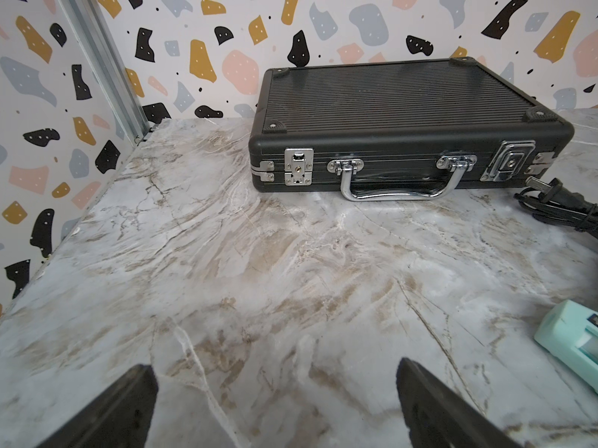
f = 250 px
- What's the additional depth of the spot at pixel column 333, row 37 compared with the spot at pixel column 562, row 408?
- 211 millimetres
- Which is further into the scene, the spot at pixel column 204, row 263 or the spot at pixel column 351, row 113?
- The spot at pixel column 351, row 113
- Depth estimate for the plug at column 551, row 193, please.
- 238 millimetres
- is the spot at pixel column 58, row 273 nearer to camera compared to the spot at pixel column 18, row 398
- No
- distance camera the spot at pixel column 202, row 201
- 283 millimetres
